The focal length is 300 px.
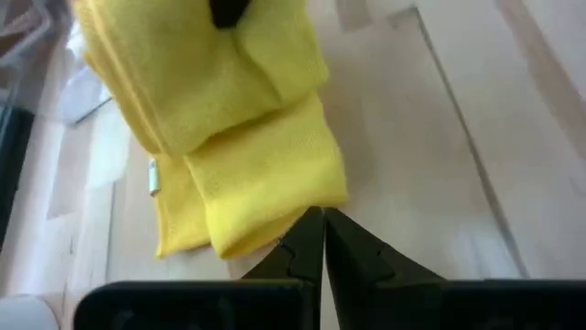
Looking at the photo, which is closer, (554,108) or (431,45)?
(554,108)

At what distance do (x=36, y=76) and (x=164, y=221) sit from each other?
0.282 meters

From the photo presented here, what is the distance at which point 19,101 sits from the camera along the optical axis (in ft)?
0.979

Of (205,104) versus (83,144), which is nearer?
(205,104)

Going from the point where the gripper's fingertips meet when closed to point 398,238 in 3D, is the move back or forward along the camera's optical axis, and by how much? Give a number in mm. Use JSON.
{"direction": "forward", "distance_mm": 21}

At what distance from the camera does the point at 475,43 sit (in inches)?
5.67

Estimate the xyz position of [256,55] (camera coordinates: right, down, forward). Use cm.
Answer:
(-1.8, -5.1, 13.4)

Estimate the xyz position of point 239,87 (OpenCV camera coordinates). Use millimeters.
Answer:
(-26, -38, 139)

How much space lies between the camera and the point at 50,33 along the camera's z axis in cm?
34.2

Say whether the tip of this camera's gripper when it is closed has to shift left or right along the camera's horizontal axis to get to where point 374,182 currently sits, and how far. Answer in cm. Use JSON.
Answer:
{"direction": "right", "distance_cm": 2.8}

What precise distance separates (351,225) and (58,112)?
1.047ft

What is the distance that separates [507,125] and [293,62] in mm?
98

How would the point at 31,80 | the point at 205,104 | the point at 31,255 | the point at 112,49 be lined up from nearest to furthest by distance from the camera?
the point at 112,49 → the point at 205,104 → the point at 31,255 → the point at 31,80

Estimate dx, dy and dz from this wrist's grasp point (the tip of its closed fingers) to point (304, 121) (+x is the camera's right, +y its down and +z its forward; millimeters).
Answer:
(-6, -41, 33)

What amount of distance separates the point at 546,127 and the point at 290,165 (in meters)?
0.108

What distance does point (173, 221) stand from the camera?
17.4cm

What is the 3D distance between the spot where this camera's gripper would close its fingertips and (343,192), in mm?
25

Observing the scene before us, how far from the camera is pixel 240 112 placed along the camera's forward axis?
144mm

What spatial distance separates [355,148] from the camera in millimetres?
152

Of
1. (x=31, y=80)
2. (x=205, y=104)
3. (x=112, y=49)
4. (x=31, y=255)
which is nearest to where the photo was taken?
(x=112, y=49)

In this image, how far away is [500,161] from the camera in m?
0.124

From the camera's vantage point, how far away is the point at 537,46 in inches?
5.23

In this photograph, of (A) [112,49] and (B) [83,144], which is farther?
(B) [83,144]

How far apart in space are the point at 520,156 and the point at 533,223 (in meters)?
0.028

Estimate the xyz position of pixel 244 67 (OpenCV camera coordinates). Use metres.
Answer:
(-0.024, -0.047, 0.138)

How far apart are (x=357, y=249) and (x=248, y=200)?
0.076 meters

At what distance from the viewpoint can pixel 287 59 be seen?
5.35 inches
